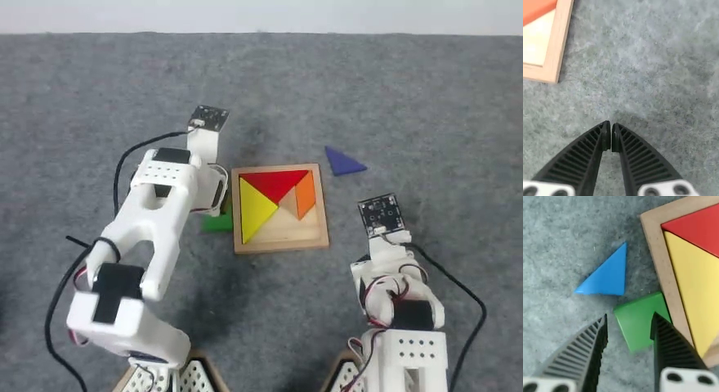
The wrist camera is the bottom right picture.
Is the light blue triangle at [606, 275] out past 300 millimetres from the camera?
no
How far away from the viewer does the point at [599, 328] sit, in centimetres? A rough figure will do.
10 centimetres
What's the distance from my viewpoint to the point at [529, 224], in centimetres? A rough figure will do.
11 centimetres
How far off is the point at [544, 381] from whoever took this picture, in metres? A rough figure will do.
0.07 metres
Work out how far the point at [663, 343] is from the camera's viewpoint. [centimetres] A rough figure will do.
9 centimetres
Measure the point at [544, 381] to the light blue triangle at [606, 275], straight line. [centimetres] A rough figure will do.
6 centimetres
